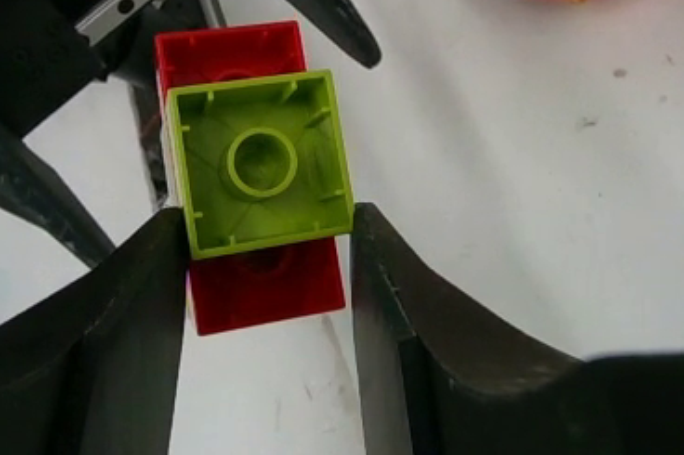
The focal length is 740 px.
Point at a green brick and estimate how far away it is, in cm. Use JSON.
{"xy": [259, 140], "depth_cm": 14.2}
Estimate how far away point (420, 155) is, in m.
0.41
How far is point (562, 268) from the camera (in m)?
0.34
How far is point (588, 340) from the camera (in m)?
0.32
